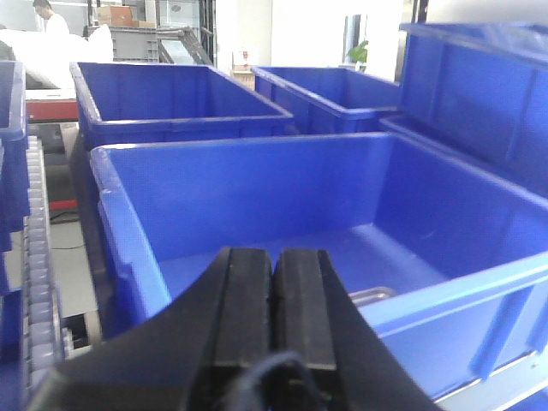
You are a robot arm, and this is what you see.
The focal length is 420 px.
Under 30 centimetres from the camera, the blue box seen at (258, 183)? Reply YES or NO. NO.
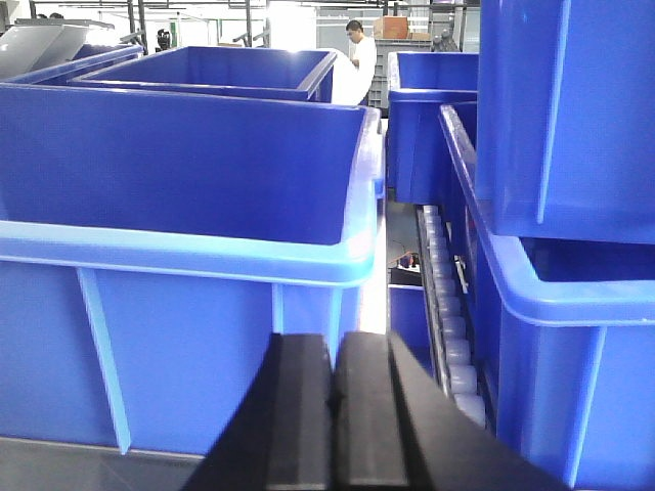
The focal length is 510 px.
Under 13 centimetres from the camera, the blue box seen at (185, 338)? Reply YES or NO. NO.
